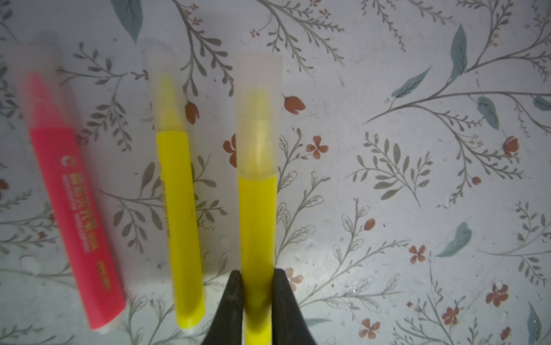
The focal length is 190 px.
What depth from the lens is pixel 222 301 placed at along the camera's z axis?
2.64 inches

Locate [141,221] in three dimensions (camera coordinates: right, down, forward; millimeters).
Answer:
(-65, 26, 107)

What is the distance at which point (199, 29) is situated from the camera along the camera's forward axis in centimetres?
10.2

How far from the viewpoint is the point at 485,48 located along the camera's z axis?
11.6 cm

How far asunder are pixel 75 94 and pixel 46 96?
0.036 ft

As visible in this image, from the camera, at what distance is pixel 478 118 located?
0.120 metres

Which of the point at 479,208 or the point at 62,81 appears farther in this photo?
the point at 479,208

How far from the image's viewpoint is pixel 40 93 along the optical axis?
93 mm

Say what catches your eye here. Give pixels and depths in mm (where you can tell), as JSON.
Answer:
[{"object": "clear cap", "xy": [257, 114]}, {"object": "yellow pen", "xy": [257, 214]}, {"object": "pink pen", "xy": [75, 214], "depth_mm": 92}]

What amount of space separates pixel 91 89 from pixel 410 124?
0.179 m

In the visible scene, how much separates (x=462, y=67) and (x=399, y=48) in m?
0.042

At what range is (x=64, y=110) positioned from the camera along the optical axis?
0.095 metres

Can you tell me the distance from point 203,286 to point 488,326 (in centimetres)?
19.3

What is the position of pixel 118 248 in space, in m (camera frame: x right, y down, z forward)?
(-0.078, 0.040, 0.107)

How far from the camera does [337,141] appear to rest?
0.113 meters

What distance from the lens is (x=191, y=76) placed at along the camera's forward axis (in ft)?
0.339

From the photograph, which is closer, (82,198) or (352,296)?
(82,198)
